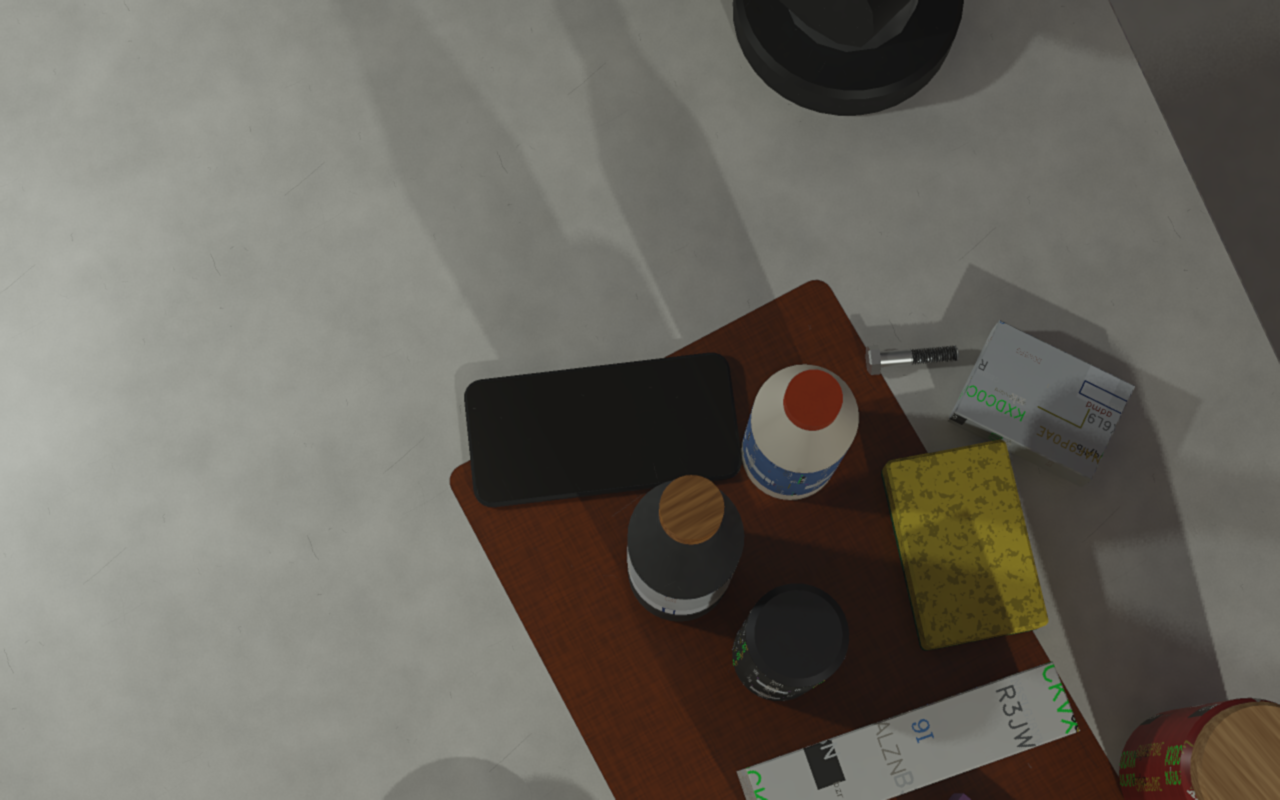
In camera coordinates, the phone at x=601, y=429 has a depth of 1070 mm.
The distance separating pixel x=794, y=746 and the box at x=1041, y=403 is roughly 247 mm.
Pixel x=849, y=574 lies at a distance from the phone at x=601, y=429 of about 169 mm.
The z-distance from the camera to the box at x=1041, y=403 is 1057 mm.
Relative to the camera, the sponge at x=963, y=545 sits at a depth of 1037 mm.
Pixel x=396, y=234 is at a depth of 1105 mm.
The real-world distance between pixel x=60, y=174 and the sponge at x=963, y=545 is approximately 592 mm.
